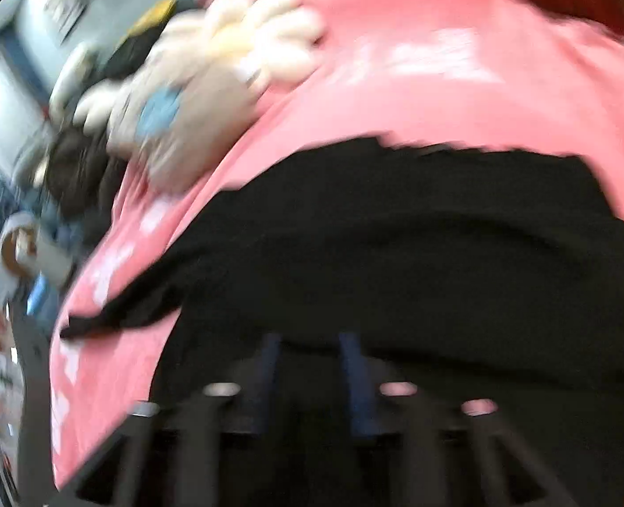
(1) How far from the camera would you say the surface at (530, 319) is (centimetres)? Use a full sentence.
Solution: The surface at (530, 319) is at a depth of 10.8 cm.
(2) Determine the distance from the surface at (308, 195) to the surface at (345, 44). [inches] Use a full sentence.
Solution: Measured in 3D, the distance from the surface at (308, 195) to the surface at (345, 44) is 23.8 in.
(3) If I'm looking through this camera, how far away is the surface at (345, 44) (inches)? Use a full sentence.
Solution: The distance from the camera to the surface at (345, 44) is 21.8 in.
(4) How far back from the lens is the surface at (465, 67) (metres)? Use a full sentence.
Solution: The surface at (465, 67) appears at a camera distance of 0.381 m.
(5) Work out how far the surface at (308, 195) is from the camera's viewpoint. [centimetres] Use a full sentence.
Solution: In this image, the depth of the surface at (308, 195) is roughly 22.3 cm.
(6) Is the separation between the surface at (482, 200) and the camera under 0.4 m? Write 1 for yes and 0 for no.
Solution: 1
